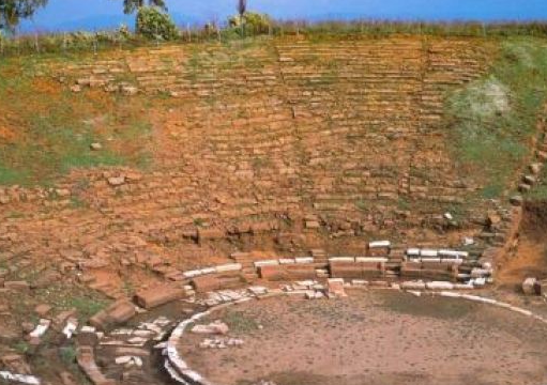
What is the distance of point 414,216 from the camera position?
21.9m

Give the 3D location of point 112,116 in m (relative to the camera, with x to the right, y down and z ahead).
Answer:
(-4.57, -2.18, 24.93)

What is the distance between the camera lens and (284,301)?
58.9 ft

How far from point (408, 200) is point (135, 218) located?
695cm

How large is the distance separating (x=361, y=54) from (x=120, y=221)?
12612mm

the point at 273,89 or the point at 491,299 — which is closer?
the point at 491,299

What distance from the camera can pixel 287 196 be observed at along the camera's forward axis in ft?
73.8

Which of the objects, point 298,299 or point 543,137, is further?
point 543,137

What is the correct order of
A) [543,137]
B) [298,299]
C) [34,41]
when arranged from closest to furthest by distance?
[298,299] < [543,137] < [34,41]

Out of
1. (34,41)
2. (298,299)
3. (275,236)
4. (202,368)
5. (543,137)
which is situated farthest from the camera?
(34,41)

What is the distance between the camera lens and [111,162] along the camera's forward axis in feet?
74.3

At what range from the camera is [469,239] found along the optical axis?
21.1 meters

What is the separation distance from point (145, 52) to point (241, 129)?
20.7 ft

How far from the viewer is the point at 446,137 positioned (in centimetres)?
2489

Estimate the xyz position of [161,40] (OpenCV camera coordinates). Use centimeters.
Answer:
(-415, -563, 3240)

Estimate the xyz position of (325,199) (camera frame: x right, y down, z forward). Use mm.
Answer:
(1340, 178, 22474)

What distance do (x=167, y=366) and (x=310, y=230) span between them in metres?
7.66

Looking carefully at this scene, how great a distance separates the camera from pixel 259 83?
27525mm

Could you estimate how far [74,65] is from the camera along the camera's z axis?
90.5 ft

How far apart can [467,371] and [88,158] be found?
1211cm

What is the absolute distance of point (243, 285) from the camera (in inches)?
764

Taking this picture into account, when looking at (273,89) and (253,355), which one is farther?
(273,89)

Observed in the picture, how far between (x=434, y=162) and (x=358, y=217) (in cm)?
337
